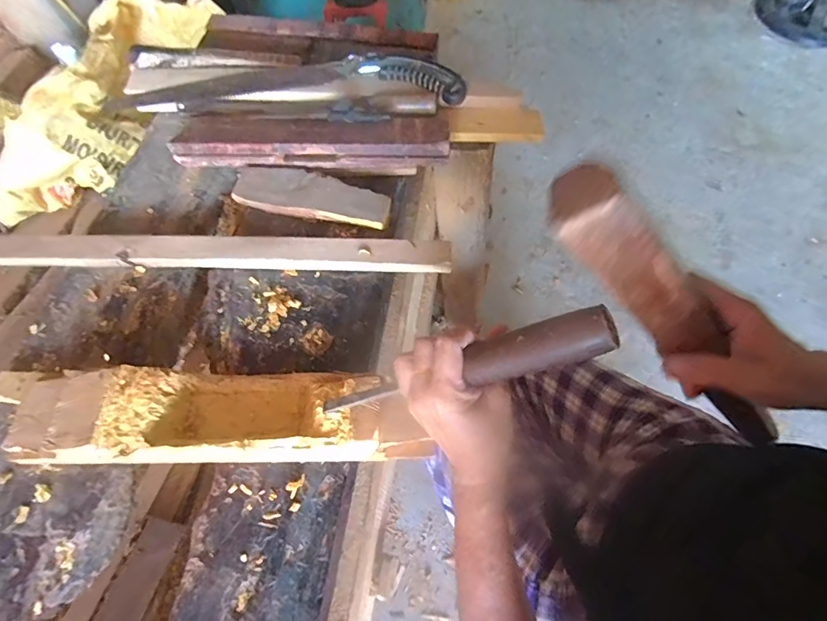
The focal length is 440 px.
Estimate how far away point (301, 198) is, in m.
0.553
